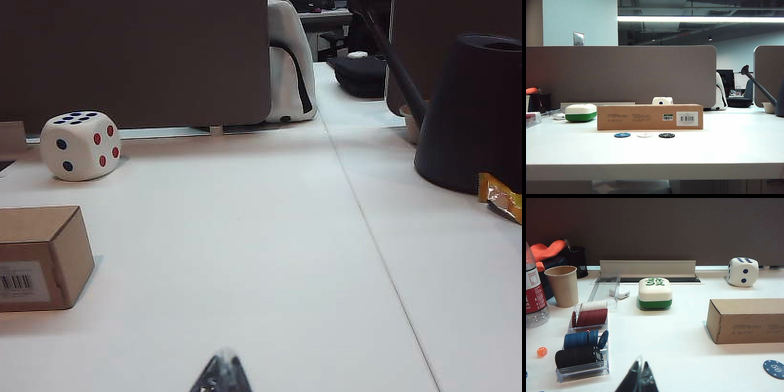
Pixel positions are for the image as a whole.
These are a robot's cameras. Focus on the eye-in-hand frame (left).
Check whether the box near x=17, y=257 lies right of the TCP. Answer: no
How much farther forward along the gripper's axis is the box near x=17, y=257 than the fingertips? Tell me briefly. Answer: I'd say 20.0 cm.
